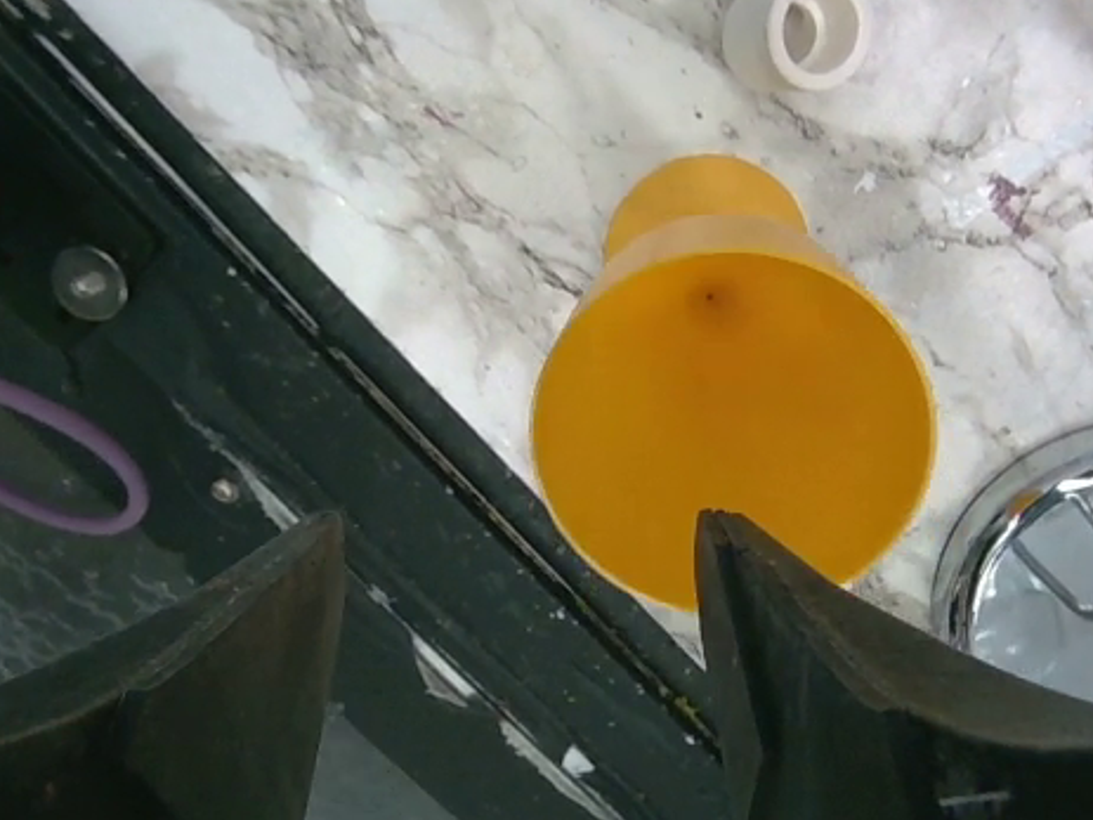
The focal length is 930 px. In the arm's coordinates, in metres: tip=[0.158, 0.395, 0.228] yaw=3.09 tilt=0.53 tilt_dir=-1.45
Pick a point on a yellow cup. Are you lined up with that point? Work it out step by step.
Yellow cup: at (659, 410)
Where the gripper would land: (557, 420)
Offset right in the image ≈ 0.022 m
Offset up in the image ≈ -0.006 m
Image right, in the arm's axes = (cos(yaw), sin(yaw)) = (cos(3.09), sin(3.09)) = (-0.999, 0.052)
Image up, in the arm's axes = (-sin(yaw), cos(yaw)) = (-0.052, -0.999)
Move = offset right * image right + offset up * image up = 0.022 * (-0.999, 0.052) + (-0.006) * (-0.052, -0.999) = (-0.022, 0.007) m
New position = tip + move = (0.158, 0.395) + (-0.022, 0.007) = (0.136, 0.402) m
Length of the move = sqrt((-0.022)^2 + 0.007^2) = 0.023 m
Lined up (within 0.02 m)? 0.023 >= 0.02, so no
